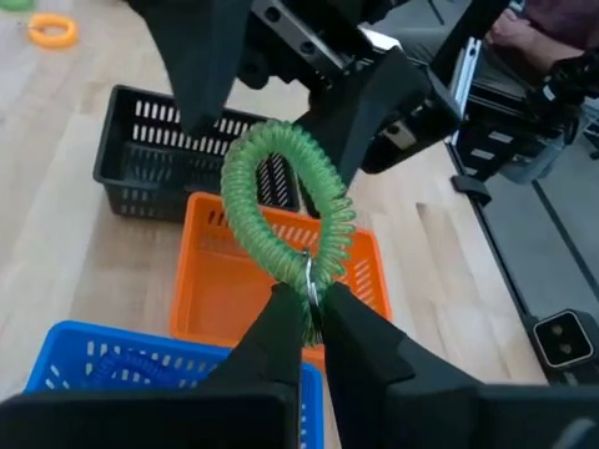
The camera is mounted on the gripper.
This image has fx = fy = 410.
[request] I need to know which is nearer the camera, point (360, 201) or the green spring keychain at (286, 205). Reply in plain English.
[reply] The nearer one is the green spring keychain at (286, 205).
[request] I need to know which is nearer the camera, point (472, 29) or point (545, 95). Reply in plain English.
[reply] The nearer one is point (472, 29).
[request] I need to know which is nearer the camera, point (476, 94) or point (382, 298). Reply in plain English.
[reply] The nearer one is point (382, 298).
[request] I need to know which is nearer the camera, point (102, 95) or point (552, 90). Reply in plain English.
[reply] The nearer one is point (102, 95).
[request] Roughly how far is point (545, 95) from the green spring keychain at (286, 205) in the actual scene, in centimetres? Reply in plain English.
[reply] Close to 61.7 cm.
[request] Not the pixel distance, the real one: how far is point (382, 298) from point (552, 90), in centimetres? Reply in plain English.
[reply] 62.0 cm or so.
